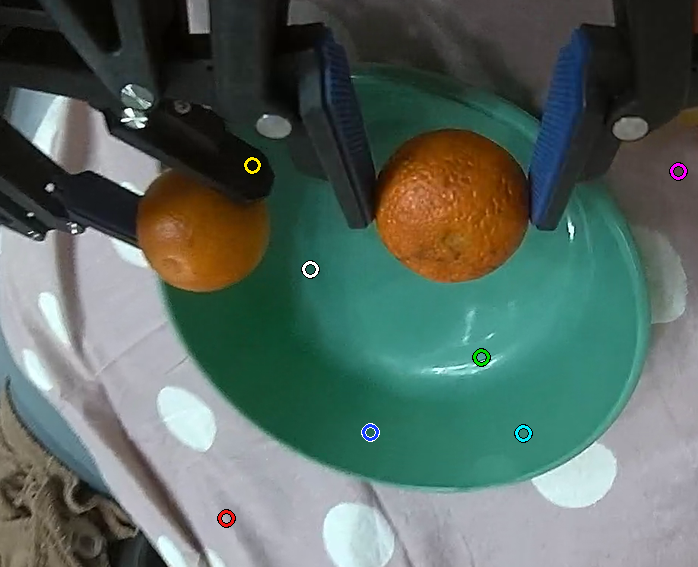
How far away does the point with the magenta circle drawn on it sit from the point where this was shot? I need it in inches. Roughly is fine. 6 in.
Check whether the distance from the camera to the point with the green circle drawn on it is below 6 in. Nope.
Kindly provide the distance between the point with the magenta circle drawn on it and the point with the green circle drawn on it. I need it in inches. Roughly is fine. 6 in.
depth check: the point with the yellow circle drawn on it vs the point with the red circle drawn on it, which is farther The point with the red circle drawn on it.
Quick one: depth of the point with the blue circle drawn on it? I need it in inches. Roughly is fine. 10 in.
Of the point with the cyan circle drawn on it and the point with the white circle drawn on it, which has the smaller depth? The point with the cyan circle drawn on it.
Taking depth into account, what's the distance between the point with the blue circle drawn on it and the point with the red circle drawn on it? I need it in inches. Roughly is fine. 10 in.
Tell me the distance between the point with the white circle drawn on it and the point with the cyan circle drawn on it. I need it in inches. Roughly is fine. 6 in.
